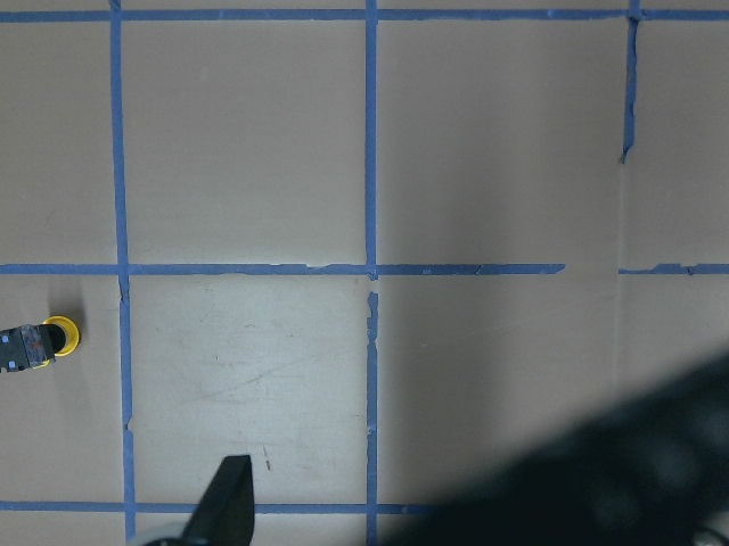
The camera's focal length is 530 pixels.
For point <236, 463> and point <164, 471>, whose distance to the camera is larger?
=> point <164, 471>
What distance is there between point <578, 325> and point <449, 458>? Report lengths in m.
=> 0.182
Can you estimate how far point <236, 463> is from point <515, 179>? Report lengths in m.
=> 0.427
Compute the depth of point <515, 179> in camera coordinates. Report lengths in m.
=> 0.504
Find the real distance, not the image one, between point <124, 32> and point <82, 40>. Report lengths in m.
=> 0.041
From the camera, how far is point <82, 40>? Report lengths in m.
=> 0.495
